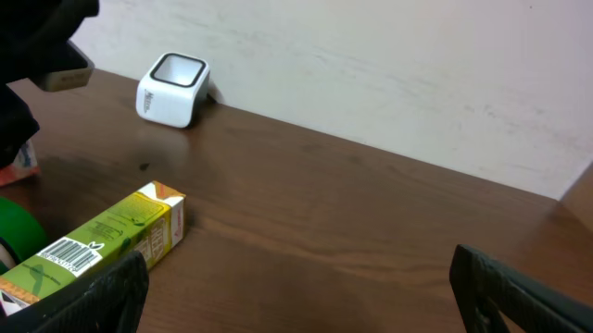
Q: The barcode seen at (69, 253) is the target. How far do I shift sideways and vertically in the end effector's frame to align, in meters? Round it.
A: left by 0.15m, down by 0.06m
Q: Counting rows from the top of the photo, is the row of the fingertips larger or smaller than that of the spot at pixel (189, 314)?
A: smaller
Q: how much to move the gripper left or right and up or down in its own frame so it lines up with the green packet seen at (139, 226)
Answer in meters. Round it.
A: left by 0.12m, down by 0.07m
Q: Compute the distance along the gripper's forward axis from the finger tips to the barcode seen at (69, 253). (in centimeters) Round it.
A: about 8cm
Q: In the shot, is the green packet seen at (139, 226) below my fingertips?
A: no
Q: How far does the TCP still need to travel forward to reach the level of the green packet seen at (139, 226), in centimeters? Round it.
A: about 12cm
